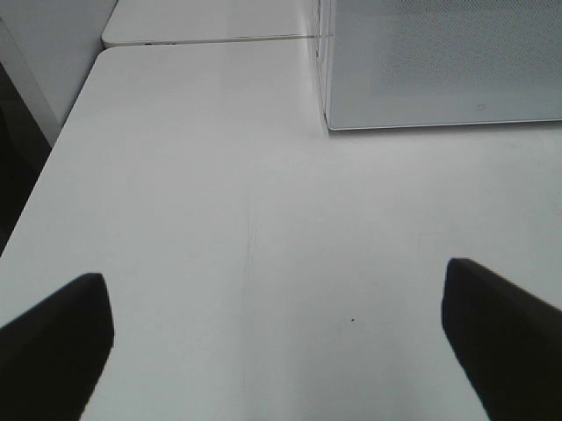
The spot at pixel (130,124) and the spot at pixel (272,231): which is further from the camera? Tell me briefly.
The spot at pixel (130,124) is further away.
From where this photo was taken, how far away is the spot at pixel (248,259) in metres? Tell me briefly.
Maybe 0.430 metres.
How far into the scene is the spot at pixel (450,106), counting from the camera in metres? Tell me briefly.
Approximately 0.507 metres.
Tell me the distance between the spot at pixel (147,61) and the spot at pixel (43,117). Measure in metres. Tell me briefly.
roughly 0.184 metres
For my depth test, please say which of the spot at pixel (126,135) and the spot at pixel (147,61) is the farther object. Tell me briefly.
The spot at pixel (147,61) is farther.
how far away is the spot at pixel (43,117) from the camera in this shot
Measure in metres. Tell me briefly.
It's roughly 0.573 metres from the lens.
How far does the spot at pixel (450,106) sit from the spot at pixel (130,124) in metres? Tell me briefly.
I get 0.404 metres.
